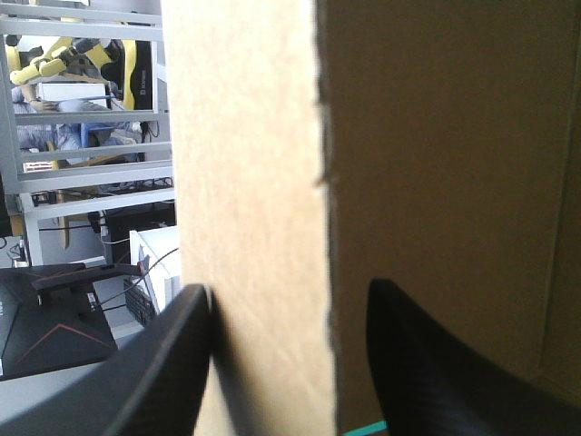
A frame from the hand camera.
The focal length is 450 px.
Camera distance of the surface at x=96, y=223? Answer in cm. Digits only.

221.5

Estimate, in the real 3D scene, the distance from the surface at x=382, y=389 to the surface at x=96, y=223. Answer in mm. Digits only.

2316

